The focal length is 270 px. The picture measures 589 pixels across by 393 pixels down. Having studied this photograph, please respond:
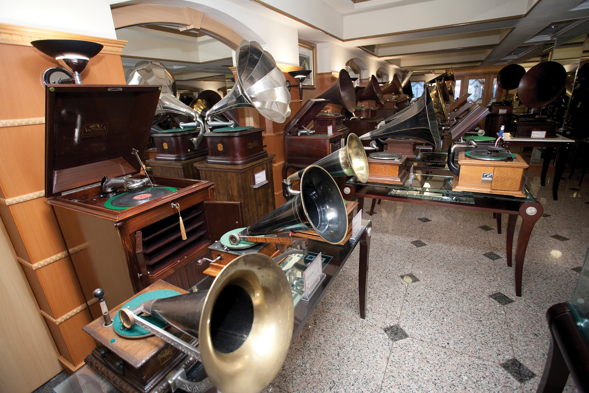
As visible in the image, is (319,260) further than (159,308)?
Yes

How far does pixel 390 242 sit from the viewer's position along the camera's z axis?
3029mm

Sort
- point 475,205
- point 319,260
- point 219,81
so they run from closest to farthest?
point 319,260 → point 475,205 → point 219,81

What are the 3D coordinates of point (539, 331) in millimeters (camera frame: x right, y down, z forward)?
(1588, 874, 1776)

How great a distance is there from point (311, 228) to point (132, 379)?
2.58 ft

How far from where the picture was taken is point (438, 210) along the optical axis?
3.84m

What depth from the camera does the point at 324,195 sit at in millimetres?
1387

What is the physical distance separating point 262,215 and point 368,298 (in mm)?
1338

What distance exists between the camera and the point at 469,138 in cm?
279

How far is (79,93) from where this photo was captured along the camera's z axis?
1.29m

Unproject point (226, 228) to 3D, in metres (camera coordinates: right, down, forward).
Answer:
(-0.40, 0.19, 1.61)

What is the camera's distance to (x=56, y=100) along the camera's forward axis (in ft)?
4.02

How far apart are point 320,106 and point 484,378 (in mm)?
2821

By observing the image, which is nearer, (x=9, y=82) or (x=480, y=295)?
(x=9, y=82)

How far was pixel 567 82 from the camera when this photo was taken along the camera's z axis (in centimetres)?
482

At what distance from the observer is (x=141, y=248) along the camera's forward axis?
1.27m

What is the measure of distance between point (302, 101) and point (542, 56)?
8373 mm

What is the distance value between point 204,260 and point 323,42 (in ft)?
15.5

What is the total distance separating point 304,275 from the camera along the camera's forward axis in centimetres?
115

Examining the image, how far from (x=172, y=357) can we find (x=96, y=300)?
123cm

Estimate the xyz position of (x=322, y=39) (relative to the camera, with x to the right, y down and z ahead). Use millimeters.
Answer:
(480, -2657, 4641)

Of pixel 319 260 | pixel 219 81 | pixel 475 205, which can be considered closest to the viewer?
pixel 319 260

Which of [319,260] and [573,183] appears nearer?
[319,260]
